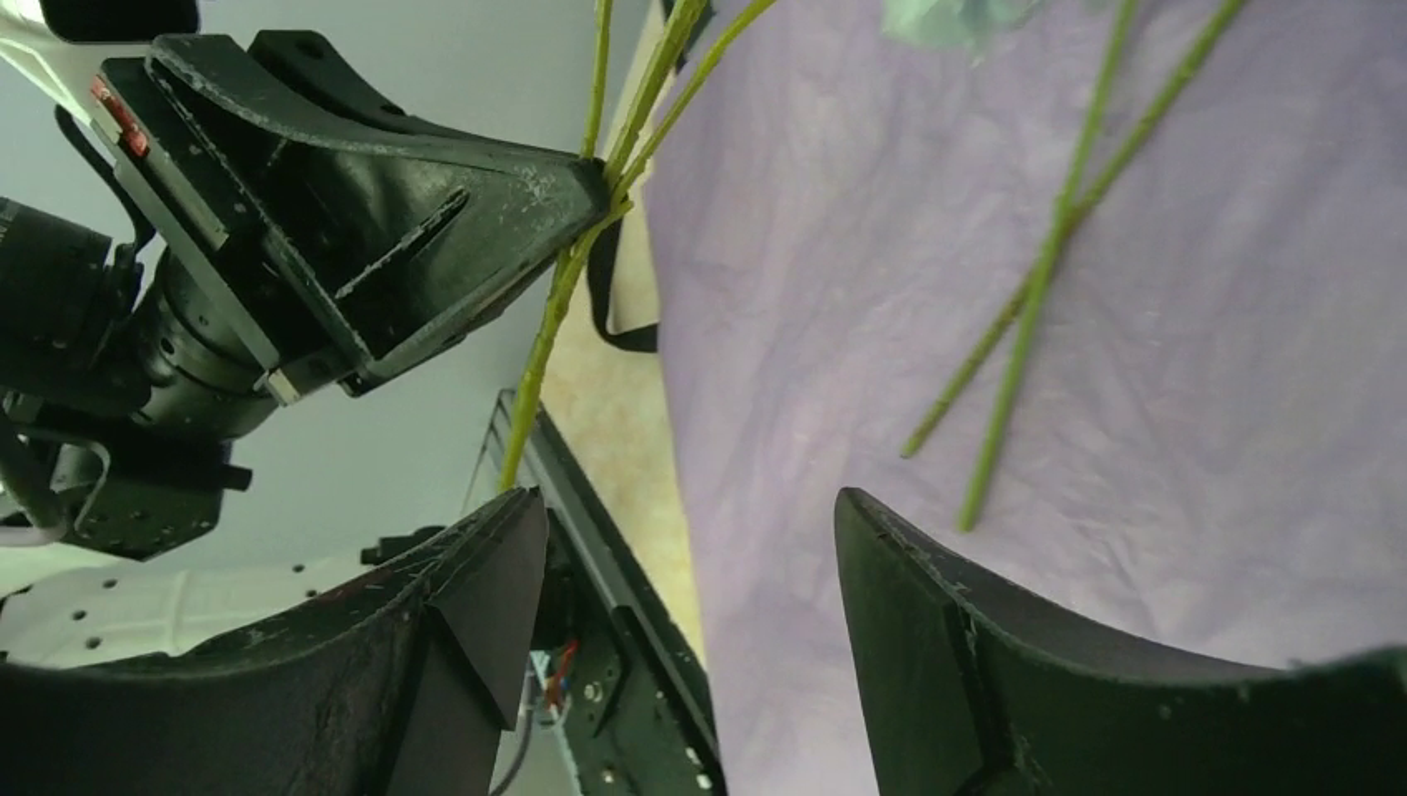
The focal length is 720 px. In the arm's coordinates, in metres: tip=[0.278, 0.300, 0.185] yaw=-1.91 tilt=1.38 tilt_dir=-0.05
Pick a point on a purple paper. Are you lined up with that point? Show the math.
Purple paper: at (1198, 504)
Spot straight below the gripper: (1098, 566)
Gap right in the image ≈ 0.035 m
Gap up in the image ≈ 0.015 m
Image right, in the arm's axes = (cos(yaw), sin(yaw)) = (cos(-1.91), sin(-1.91)) = (-0.333, -0.943)
Image up, in the arm's axes = (-sin(yaw), cos(yaw)) = (0.943, -0.333)
Move = gap right * image right + gap up * image up = 0.035 * (-0.333, -0.943) + 0.015 * (0.943, -0.333) = (0.002, -0.038) m
New position = tip + move = (0.278, 0.300) + (0.002, -0.038) = (0.280, 0.262) m
Distance to move = sqrt(0.002^2 + (-0.038)^2) = 0.038 m
Lined up (within 0.02 m)? 0.038 >= 0.02, so no
